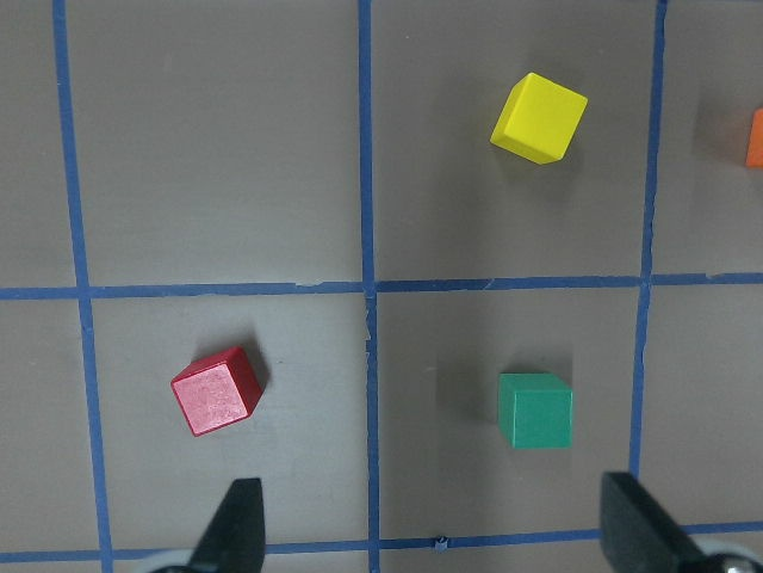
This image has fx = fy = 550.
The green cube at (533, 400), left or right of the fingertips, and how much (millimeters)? About 101 millimeters right, I think.
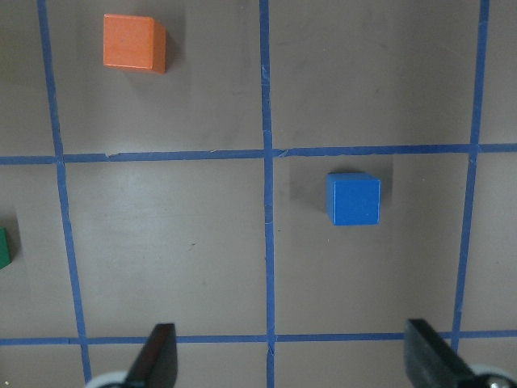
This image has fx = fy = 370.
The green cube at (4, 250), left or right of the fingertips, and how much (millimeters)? About 327 millimeters left, I think.
